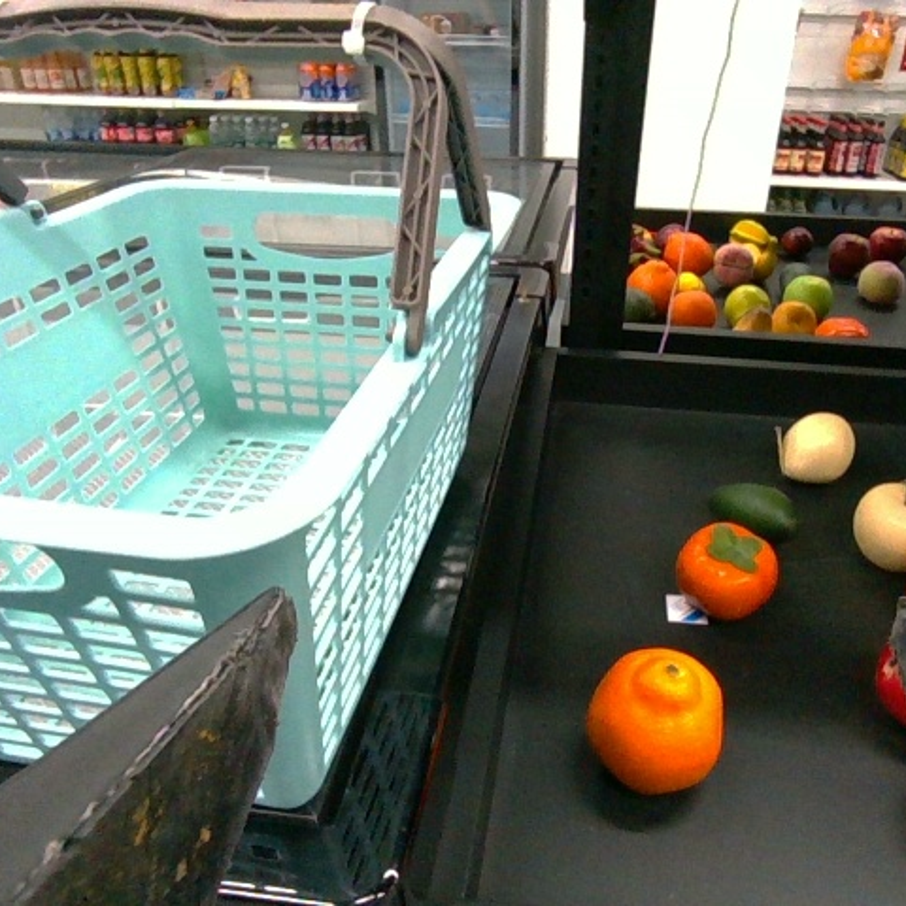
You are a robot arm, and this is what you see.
* **fingertip approach distance the orange near [657, 718] (m):** 0.260
* **the orange near [657, 718] left or right of hand:** right
